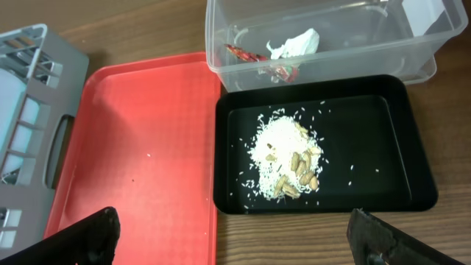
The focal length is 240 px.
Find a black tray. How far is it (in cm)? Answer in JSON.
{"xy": [366, 128], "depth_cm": 35.3}
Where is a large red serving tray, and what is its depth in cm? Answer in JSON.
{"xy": [137, 168], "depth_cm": 41.5}
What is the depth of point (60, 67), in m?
0.48
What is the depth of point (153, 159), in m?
0.41
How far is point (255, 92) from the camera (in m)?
0.38
